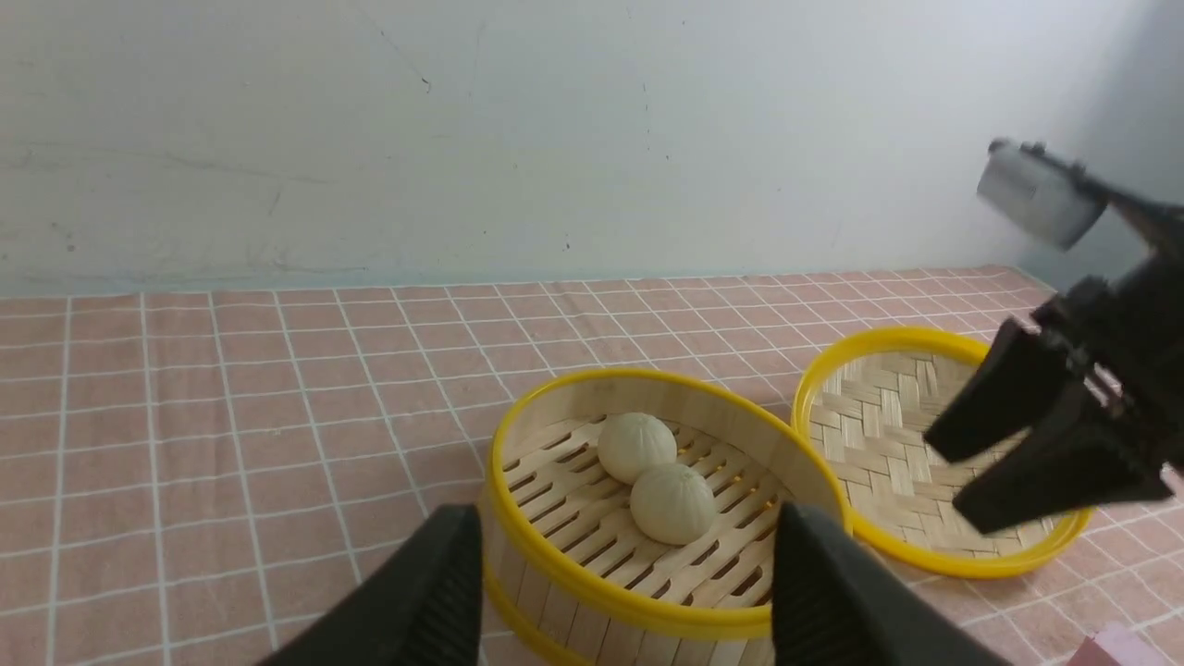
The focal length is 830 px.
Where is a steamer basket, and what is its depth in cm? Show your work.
Position in the image: (885, 377)
Edge pixels: (856, 335), (1005, 576)
Span in pixels = √((1005 - 856)² + (576 - 335)²) = 283 px
Physical span ≈ 20.6 cm
Depth = focal length · physical span / span in pixels = 830 · 20.6 / 283 = 60.4 cm
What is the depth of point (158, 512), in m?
0.46
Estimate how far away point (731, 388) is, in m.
0.69
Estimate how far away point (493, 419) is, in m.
0.59
